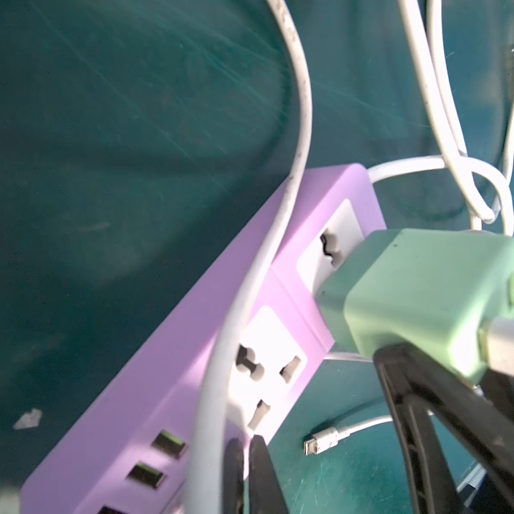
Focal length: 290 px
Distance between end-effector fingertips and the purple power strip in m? Around 0.049 m.
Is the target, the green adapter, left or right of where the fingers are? Right.
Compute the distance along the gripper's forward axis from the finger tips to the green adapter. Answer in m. Around 0.017 m.
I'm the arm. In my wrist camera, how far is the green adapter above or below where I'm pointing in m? 0.045 m up.
